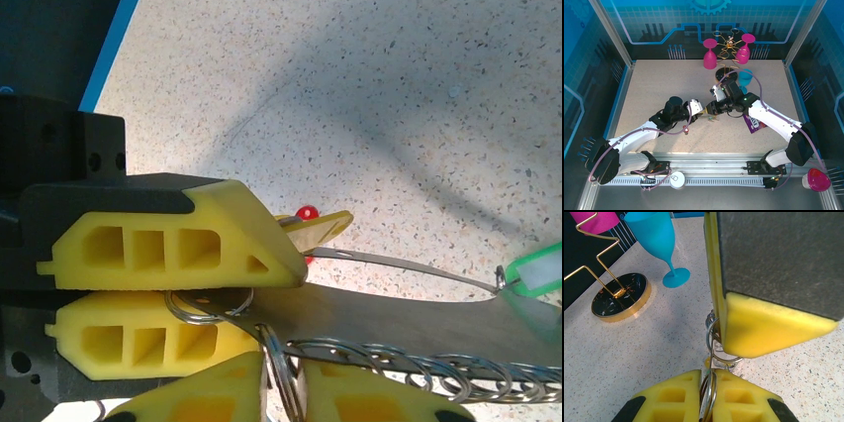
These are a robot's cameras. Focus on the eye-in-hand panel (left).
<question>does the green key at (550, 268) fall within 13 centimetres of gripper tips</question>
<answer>No.</answer>
